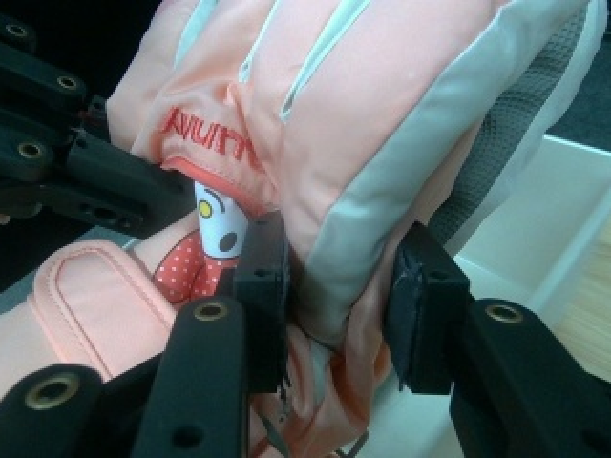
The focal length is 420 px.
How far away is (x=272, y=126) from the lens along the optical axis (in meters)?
0.092

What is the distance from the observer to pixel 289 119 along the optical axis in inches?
3.50

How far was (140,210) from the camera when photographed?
11.1cm

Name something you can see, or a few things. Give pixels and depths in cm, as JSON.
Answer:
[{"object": "glove", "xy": [337, 115], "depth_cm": 8.2}]

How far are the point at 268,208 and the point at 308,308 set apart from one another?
0.025 meters

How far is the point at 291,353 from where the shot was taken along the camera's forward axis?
93mm

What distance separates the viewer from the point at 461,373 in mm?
73

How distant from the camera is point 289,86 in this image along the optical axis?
0.090m

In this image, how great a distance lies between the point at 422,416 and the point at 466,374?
0.822 feet

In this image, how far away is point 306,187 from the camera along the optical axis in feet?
0.285

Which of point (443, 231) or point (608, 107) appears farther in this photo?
point (608, 107)

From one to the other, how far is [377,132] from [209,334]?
0.046 metres

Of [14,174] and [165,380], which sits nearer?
[165,380]

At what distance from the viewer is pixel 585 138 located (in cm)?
123.3

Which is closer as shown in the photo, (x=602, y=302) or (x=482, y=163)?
(x=482, y=163)

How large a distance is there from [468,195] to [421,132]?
2.02 inches

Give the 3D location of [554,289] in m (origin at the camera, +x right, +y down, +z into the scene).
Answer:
(0.111, 0.027, 0.188)

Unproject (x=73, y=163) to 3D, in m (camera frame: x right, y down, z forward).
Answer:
(-0.054, -0.015, 0.095)
